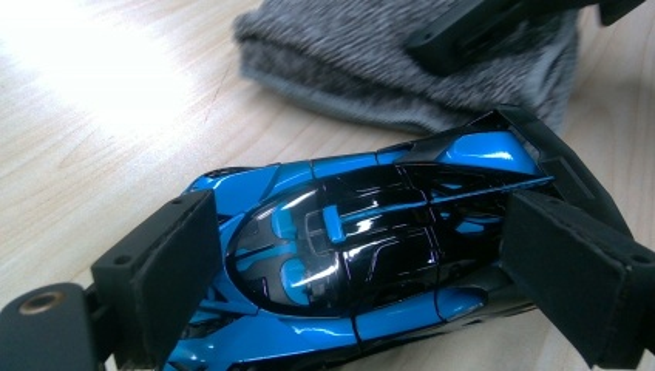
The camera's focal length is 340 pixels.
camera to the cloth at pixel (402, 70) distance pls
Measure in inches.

The depth is 5.4 inches.

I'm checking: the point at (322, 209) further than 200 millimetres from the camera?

no

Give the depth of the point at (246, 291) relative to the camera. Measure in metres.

0.093 metres.

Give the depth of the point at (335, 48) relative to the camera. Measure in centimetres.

Around 13.8 centimetres.

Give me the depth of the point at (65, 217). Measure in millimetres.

Somewhere near 129 millimetres.

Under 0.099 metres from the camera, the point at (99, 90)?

no

